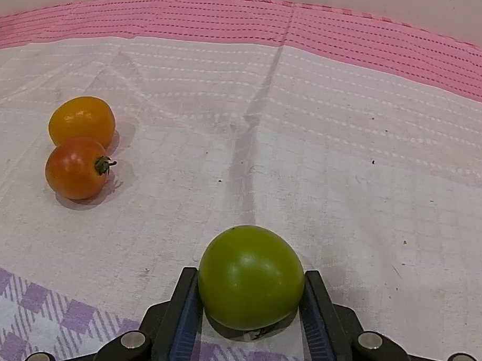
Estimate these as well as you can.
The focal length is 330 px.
| farther one between the red-orange tomato near 77,167 and the green tomato near 250,271 | The red-orange tomato. |
| the green tomato near 250,271 width estimate | 36 millimeters. |
| sensor-to-orange tomato near 83,117 distance | 155 millimeters. |
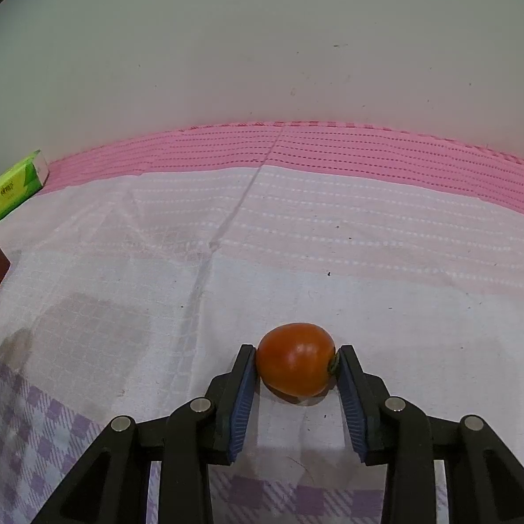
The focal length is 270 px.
| the red-orange tomato near 295,355 width estimate | 31 millimeters. |
| sensor-to-red-orange tomato near 295,355 distance | 104 millimeters. |
